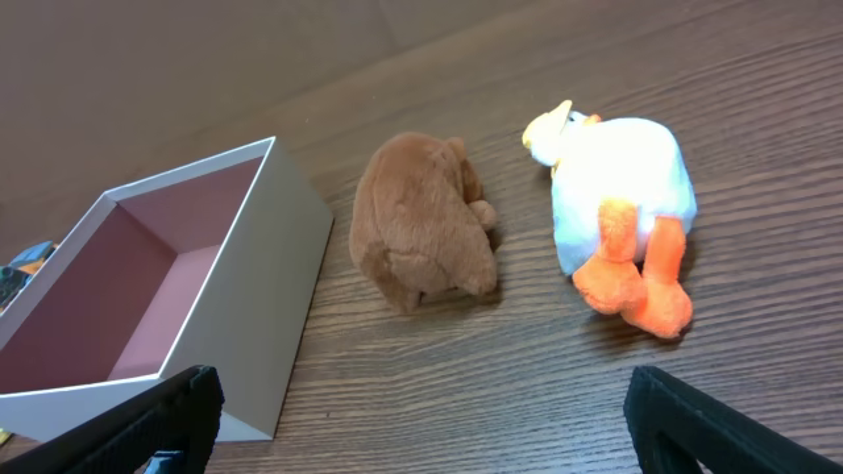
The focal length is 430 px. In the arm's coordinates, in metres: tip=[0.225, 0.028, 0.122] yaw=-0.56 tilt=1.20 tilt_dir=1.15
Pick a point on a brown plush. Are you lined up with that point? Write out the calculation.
Brown plush: at (423, 219)
Going straight down, the gripper lands: below the picture
Offset right in the picture ~ -0.022 m
Offset up in the picture ~ 0.125 m
Picture right, in the arm's axes = (cos(yaw), sin(yaw)) = (cos(-0.56), sin(-0.56)) = (0.847, -0.531)
Picture up, in the arm's axes = (-sin(yaw), cos(yaw)) = (0.531, 0.847)
Move = offset right * picture right + offset up * picture up = -0.022 * (0.847, -0.531) + 0.125 * (0.531, 0.847) = (0.048, 0.118) m
Goal = tip + move = (0.225, 0.028) + (0.048, 0.118) = (0.273, 0.146) m
Length of the move = sqrt(0.048**2 + 0.118**2) = 0.127 m
Lined up (within 0.02 m)? 0.127 >= 0.02, so no
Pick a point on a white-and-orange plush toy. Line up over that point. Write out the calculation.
White-and-orange plush toy: at (625, 203)
Going straight down, the gripper lands: below the picture
Offset right in the picture ~ 0.076 m
Offset up in the picture ~ 0.110 m
Picture right, in the arm's axes = (cos(yaw), sin(yaw)) = (cos(-0.56), sin(-0.56)) = (0.847, -0.531)
Picture up, in the arm's axes = (-sin(yaw), cos(yaw)) = (0.531, 0.847)
Move = offset right * picture right + offset up * picture up = 0.076 * (0.847, -0.531) + 0.110 * (0.531, 0.847) = (0.123, 0.053) m
Goal = tip + move = (0.225, 0.028) + (0.123, 0.053) = (0.348, 0.081) m
Length of the move = sqrt(0.123**2 + 0.053**2) = 0.134 m
Lined up before the move (within 0.02 m)? 0.134 >= 0.02, so no
